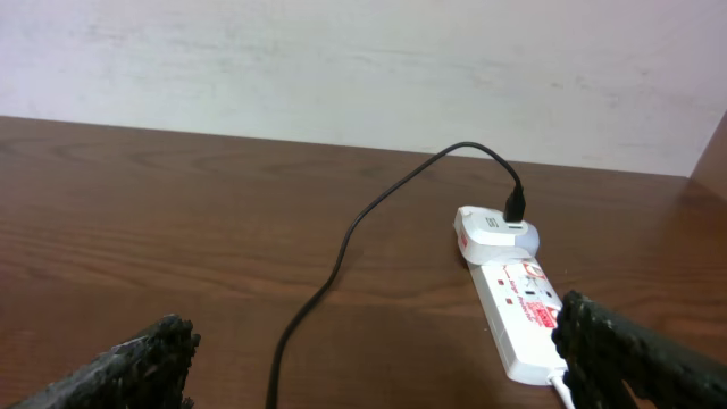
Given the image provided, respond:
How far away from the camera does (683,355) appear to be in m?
0.062

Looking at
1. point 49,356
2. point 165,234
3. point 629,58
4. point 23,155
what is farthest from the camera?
point 629,58

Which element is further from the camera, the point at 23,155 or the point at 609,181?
the point at 609,181

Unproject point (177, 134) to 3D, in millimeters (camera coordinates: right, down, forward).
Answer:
(-302, -113, 607)

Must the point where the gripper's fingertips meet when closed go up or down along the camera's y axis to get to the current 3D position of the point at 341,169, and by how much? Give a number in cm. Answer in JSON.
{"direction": "up", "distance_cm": 8.3}

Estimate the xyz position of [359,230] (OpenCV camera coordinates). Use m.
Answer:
(-0.001, 0.031, 0.420)

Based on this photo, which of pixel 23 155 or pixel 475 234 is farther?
pixel 23 155

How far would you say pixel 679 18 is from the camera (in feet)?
1.678

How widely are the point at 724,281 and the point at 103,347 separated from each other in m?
0.596

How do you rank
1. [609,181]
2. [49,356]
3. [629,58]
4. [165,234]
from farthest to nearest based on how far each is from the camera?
1. [609,181]
2. [629,58]
3. [165,234]
4. [49,356]

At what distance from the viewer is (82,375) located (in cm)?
6.6

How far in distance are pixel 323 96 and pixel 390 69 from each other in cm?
11.2

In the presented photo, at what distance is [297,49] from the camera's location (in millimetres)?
551

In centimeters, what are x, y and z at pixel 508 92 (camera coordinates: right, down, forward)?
(23.2, -17.2, 57.3)

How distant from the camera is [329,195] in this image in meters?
0.480

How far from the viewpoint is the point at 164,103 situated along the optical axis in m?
0.598

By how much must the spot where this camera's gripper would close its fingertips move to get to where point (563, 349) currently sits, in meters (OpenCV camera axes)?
(0.047, -0.001, -0.011)

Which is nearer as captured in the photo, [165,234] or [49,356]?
[49,356]

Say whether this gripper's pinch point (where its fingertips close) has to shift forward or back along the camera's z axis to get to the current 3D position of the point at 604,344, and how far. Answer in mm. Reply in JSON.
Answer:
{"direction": "back", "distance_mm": 21}

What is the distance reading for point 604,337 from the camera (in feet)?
0.246

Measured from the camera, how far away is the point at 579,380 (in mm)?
78

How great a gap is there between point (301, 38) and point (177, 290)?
39.6 centimetres

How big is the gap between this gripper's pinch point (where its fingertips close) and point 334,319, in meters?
0.223

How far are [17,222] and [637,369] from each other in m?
0.517

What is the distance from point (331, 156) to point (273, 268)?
0.274 metres

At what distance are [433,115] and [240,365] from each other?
46.7cm

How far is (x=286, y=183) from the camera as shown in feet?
1.634
